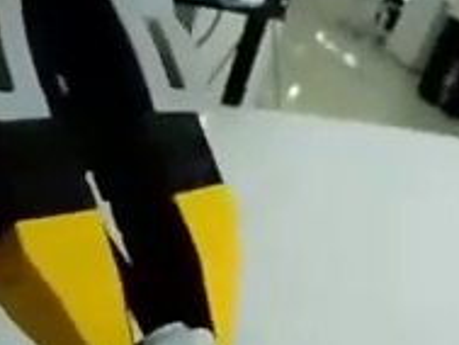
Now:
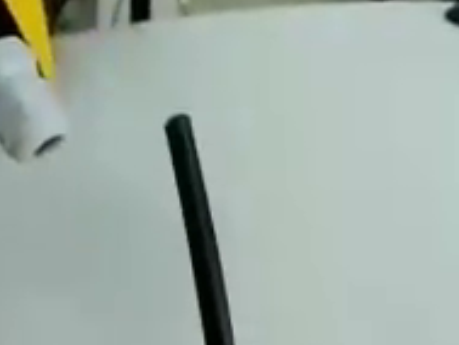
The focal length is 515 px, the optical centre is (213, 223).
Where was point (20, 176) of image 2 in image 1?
hidden
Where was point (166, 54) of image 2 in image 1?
[256, 149]
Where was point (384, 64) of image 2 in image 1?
[455, 210]
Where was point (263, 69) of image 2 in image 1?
[344, 190]
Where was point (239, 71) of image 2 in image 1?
[321, 187]
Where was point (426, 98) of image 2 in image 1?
out of view
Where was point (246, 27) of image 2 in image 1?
[335, 139]
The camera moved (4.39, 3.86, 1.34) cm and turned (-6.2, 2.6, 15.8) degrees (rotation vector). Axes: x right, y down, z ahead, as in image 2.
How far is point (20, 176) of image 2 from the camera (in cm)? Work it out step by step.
In image 1: hidden, so can't triangulate
Depth ≈ 38.4 cm
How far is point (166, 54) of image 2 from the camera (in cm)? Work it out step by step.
In image 1: (256, 149)
Lens distortion: too large to triangulate
Depth ≈ 56.5 cm
